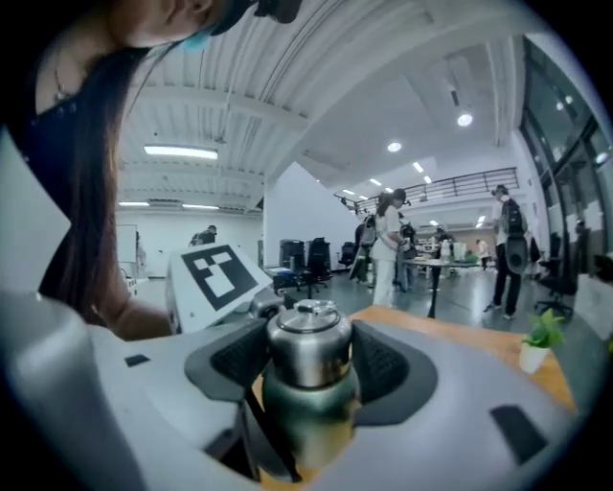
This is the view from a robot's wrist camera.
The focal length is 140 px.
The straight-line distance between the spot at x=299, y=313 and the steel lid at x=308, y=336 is 2cm.
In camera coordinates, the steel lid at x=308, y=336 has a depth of 8cm.
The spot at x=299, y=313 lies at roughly 9cm from the camera.
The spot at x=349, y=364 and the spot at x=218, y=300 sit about 11cm from each other.
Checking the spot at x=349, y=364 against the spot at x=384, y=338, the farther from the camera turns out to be the spot at x=349, y=364.
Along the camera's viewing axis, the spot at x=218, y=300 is 10cm out.
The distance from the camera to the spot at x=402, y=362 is 5cm.
